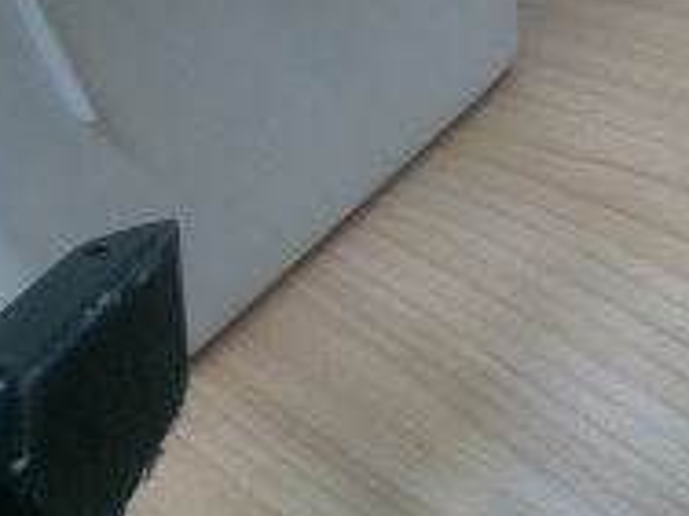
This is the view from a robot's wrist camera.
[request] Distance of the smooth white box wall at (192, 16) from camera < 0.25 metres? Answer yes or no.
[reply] yes
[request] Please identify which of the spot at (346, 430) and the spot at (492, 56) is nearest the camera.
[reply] spot at (346, 430)
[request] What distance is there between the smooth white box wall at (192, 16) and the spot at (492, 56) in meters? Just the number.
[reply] 0.101
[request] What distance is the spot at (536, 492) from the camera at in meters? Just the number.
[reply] 0.140
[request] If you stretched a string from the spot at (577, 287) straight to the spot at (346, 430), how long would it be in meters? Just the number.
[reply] 0.058
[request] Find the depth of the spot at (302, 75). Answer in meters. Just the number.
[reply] 0.162
